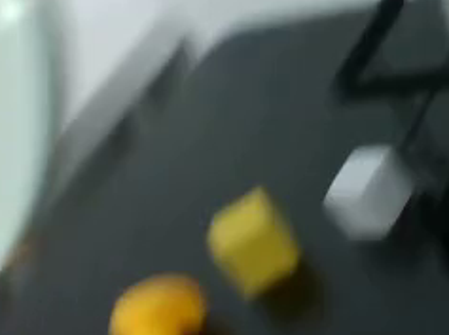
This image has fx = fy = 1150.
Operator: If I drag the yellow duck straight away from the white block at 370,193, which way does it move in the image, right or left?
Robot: left
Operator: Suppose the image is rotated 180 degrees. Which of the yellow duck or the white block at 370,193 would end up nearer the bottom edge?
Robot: the white block
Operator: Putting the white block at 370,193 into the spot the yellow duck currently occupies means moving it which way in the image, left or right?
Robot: left
